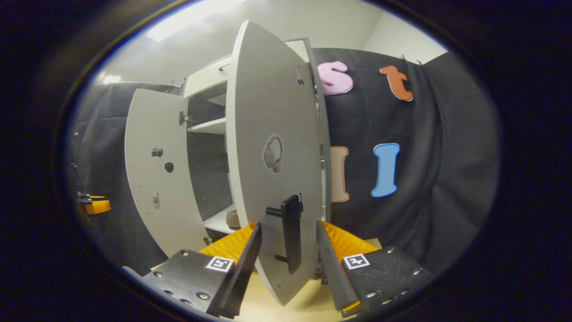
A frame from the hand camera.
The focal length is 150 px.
Prompt: How much is the distance from the point at (x=364, y=247) to the point at (x=330, y=203)?
1: 10.3 inches
2: 44.4 inches
3: 21.4 inches
Response: 1

Prompt: For this image, is the camera closer to the point at (x=364, y=247) or not, when compared with the point at (x=201, y=94)?
1: No
2: Yes
Response: 2

Prompt: What is the distance between the camera and the point at (x=355, y=159)?
1: 23.0 inches
2: 47.1 inches
Response: 1

Prompt: Find out if the point at (x=234, y=252) is farther than 2 inches from the camera
1: Yes
2: No
Response: 1

Prompt: Camera-to-point at (x=185, y=145) range?
1: 17.1 inches
2: 56.9 inches
3: 31.1 inches
4: 103.9 inches
Response: 1

Prompt: The point at (x=234, y=252) and the point at (x=173, y=143): distance?
1: 18.9 inches
2: 41.3 inches
Response: 1

Prompt: For this image, determine the depth of the point at (x=330, y=203).
1: 13.3 inches
2: 19.4 inches
Response: 1

